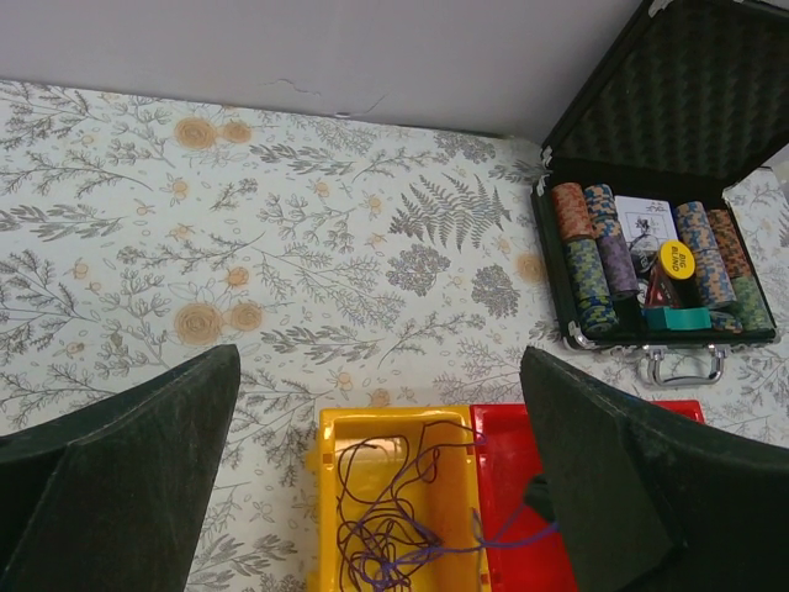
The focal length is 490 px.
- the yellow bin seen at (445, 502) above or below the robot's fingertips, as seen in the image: Below.
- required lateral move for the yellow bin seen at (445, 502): Right.
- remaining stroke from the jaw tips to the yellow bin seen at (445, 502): 4.2 centimetres.
